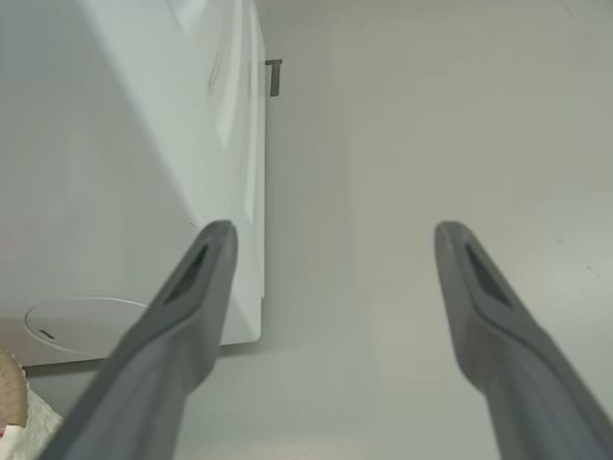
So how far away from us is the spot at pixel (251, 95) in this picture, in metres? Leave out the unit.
0.486

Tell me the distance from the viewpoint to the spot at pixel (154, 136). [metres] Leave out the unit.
0.220

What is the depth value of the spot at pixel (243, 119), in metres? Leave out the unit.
0.430

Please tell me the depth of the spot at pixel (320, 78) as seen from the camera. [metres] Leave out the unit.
0.622

